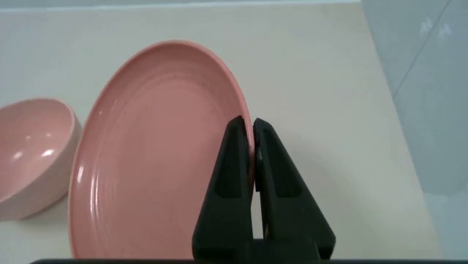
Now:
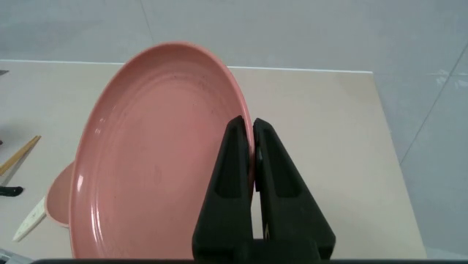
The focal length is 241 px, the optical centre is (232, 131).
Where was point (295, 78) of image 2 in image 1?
[265, 10]
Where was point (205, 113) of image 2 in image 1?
moved
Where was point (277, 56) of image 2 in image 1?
out of view
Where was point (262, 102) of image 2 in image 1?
[225, 41]
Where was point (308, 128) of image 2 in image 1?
[280, 67]
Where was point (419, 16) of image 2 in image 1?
out of view
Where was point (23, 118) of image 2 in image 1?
out of view
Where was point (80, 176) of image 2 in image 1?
moved
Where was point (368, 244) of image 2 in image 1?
[352, 199]
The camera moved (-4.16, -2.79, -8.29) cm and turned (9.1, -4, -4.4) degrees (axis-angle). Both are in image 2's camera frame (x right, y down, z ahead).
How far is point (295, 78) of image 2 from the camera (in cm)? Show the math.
Match in image 1: (265, 10)
Lens distortion: small
Without the rotation = (265, 10) rotated by (-9.1, 4, 4.4) degrees = (287, 57)
Parallax in y = 57 - 78 = -21 px
Pixels from centre = 57 - 131 = -74 px
Depth = (focal length · move down - pixels from centre · move ahead) / parallax = (241 · (-2.79) - (-74) · (-8.29)) / (-21) = (-672.39 - 613.46) / (-21) = -1285.85 / (-21) = 61.2 cm
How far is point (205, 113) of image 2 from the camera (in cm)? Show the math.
Match in image 1: it moved, so can't triangulate
Estimated depth ≈ 14.6 cm
